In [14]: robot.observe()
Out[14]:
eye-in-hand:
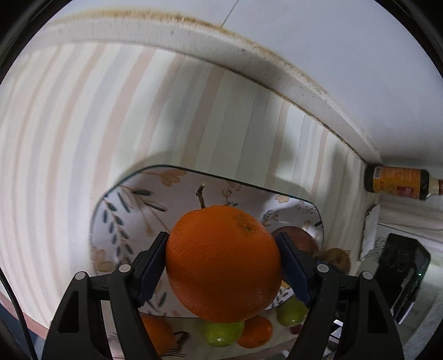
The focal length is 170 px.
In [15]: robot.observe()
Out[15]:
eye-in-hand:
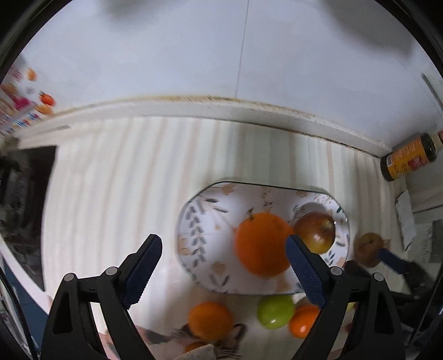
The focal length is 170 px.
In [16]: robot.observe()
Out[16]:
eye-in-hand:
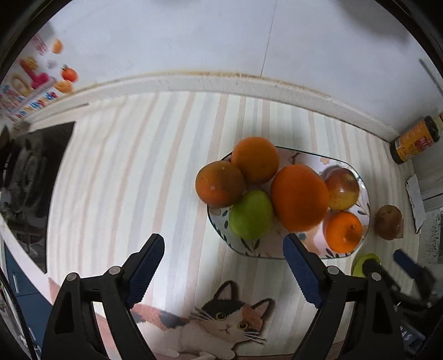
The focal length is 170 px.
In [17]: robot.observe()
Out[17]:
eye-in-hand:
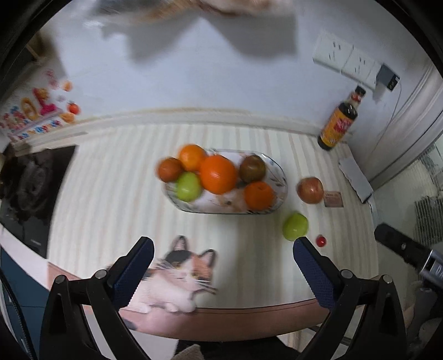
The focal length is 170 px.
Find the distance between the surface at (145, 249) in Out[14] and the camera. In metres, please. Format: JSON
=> {"result_m": 0.142}
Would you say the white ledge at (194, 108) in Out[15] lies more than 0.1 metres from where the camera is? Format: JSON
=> {"result": true}
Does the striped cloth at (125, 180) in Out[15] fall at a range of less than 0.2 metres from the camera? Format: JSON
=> {"result": false}
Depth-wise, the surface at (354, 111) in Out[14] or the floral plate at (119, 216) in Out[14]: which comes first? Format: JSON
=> {"result": "floral plate at (119, 216) in Out[14]"}
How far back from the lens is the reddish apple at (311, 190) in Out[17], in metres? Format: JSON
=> {"result_m": 0.341}
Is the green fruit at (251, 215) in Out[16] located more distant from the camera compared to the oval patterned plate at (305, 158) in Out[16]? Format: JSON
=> {"result": false}
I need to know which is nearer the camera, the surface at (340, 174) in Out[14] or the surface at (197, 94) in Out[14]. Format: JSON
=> {"result": "surface at (197, 94) in Out[14]"}
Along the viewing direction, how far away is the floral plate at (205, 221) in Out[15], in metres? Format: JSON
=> {"result_m": 0.237}
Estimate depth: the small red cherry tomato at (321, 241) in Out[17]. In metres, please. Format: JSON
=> {"result_m": 0.326}
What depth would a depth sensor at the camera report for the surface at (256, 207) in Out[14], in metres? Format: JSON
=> {"result_m": 0.170}
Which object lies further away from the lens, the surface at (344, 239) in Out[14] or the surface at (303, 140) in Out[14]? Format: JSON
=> {"result": "surface at (344, 239) in Out[14]"}
